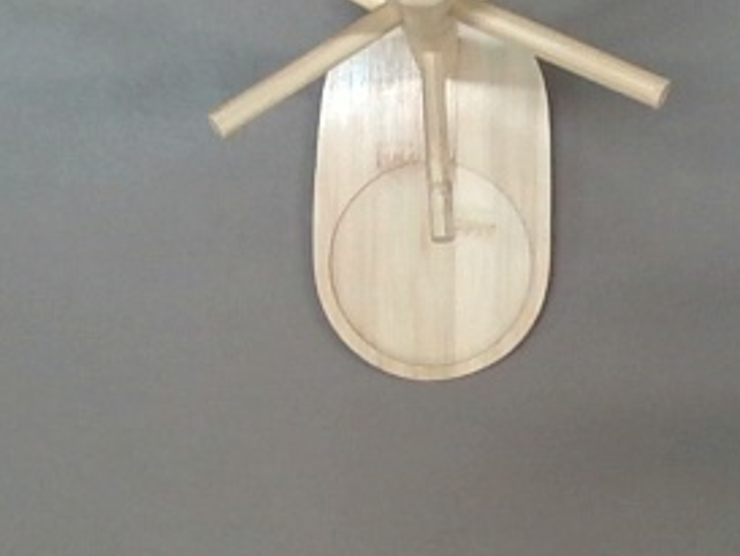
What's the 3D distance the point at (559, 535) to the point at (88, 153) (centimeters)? 36.3 cm
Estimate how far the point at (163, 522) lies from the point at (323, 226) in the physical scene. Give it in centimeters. 20.9 cm
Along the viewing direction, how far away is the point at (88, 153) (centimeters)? 62.8 cm
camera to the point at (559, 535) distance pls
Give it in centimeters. 63.2 cm
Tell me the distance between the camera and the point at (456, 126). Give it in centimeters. 60.0 cm
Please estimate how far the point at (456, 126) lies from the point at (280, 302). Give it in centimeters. 14.7 cm
